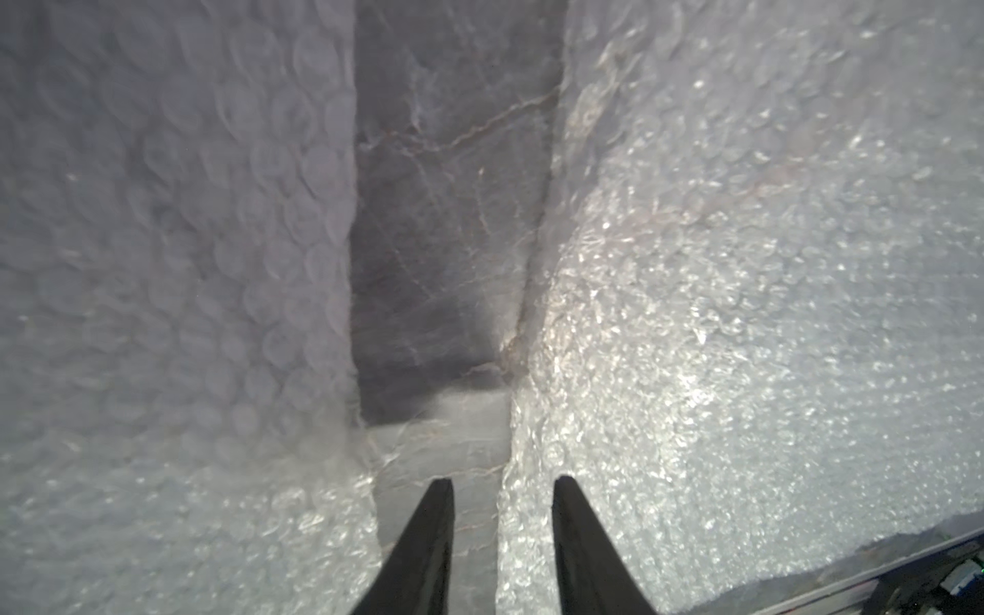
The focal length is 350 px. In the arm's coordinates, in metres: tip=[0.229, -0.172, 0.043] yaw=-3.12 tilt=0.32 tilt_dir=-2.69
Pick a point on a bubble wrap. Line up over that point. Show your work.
Bubble wrap: at (750, 391)
Going straight down, the gripper lands at: (474, 436)
Offset right in the image: about 0.120 m
Offset up in the image: about -0.003 m
Image right, in the arm's axes = (cos(yaw), sin(yaw)) = (cos(-3.12), sin(-3.12)) = (-1.000, -0.022)
Image up, in the arm's axes = (-sin(yaw), cos(yaw)) = (0.022, -1.000)
Move = offset right * image right + offset up * image up = 0.120 * (-1.000, -0.022) + (-0.003) * (0.022, -1.000) = (-0.120, 0.000) m
Target = tip + move = (0.229, -0.172) + (-0.120, 0.000) = (0.109, -0.172) m
Length of the move = sqrt((-0.120)^2 + 0.000^2) = 0.120 m
Lined up before moving (within 0.02 m)? 0.120 >= 0.02, so no
